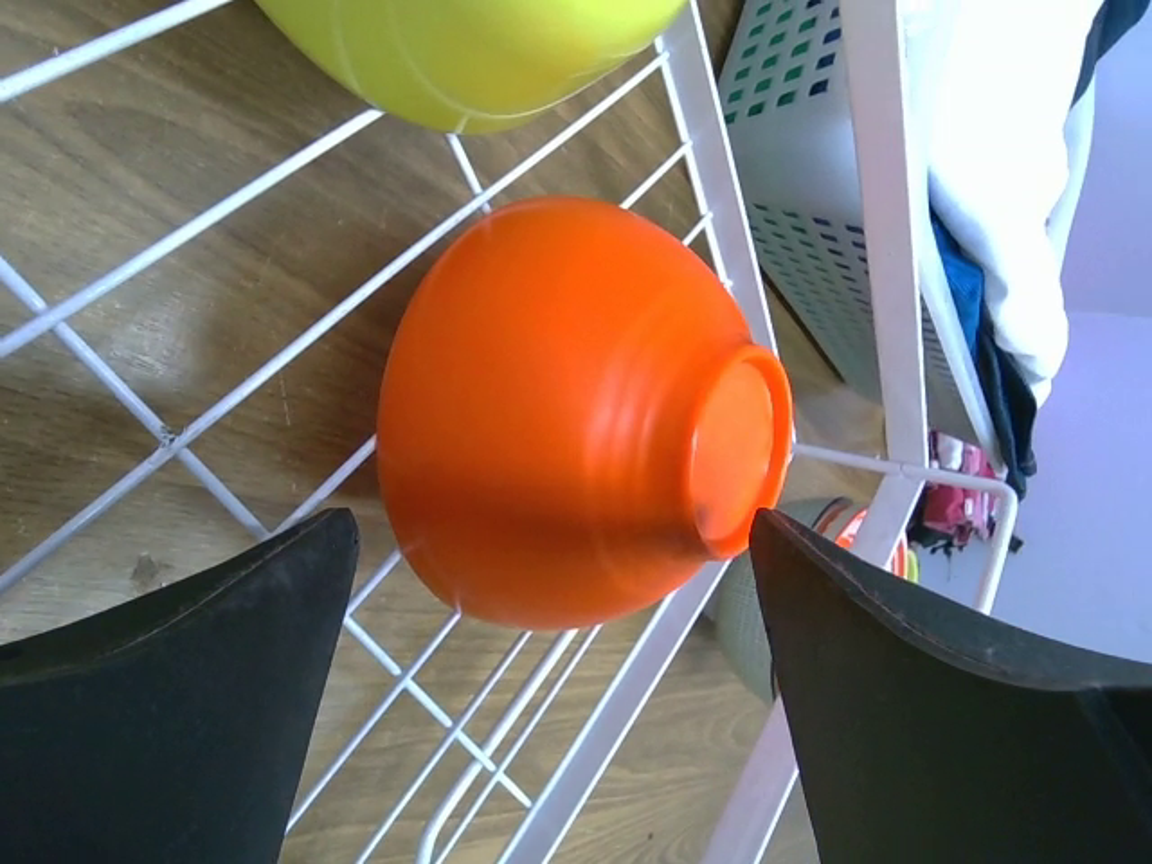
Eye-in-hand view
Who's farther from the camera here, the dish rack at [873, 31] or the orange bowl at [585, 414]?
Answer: dish rack
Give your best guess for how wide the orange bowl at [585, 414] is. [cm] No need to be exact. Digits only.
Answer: 9
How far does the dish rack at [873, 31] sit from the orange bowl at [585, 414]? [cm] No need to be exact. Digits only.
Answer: 12
